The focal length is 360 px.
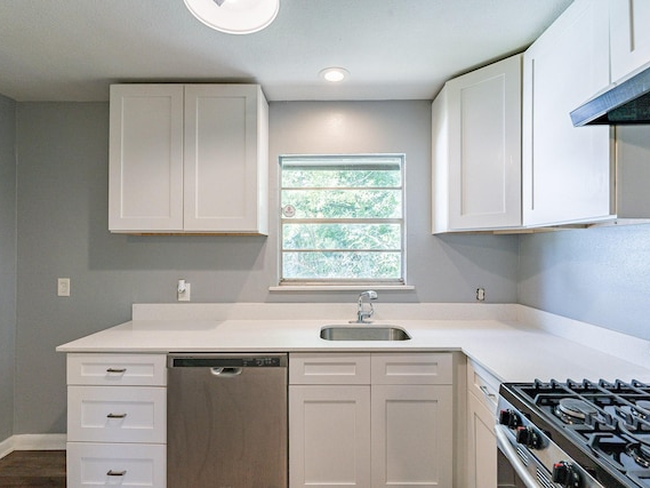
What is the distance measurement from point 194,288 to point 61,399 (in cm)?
117

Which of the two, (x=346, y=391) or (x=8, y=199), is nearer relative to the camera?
(x=346, y=391)

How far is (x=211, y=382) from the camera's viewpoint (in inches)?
69.8

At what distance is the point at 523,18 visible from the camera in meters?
1.57

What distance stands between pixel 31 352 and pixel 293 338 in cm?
191

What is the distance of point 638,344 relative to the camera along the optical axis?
145 cm

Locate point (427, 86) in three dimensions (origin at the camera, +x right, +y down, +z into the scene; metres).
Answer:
(0.64, -0.97, 2.24)

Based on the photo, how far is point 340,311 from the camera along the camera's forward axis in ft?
7.98

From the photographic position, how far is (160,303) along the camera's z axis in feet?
8.13

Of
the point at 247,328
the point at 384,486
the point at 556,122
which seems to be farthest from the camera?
the point at 247,328

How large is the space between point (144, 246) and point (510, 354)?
2.28 meters

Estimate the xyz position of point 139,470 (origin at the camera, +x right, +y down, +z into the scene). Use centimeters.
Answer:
(-89, 109, 178)

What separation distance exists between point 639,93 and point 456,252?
1.63 m

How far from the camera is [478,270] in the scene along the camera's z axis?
242cm

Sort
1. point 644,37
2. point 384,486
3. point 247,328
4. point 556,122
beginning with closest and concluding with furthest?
1. point 644,37
2. point 556,122
3. point 384,486
4. point 247,328

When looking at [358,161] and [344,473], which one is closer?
[344,473]

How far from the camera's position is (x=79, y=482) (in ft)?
5.89

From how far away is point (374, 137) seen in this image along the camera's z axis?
2.47m

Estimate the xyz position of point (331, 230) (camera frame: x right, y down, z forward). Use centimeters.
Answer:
(5, -10, 256)

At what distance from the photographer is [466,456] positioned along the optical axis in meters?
1.75

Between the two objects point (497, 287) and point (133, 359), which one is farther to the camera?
point (497, 287)

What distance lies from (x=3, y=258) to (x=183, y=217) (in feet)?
4.32

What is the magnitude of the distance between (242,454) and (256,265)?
1.12 metres
